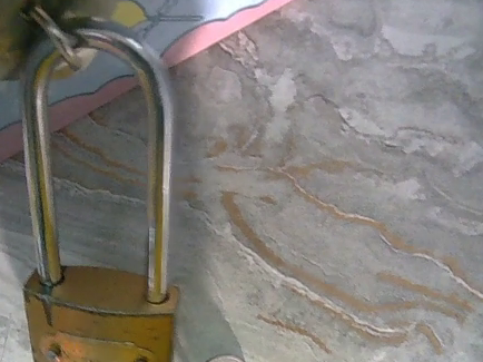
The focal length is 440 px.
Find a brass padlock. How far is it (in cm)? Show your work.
Location: (100, 322)
Opposite edges: (31, 210), (168, 208)
Apparent size = √((168 − 31)² + (210 − 208)²) = 137 px
Actual size ≈ 2.4 cm
Distance = focal length × actual size ÷ apparent size = 440 × 2.4 ÷ 137 = 7.7 cm
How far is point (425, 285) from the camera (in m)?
0.098
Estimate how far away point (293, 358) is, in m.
0.100
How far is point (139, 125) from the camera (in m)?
0.103
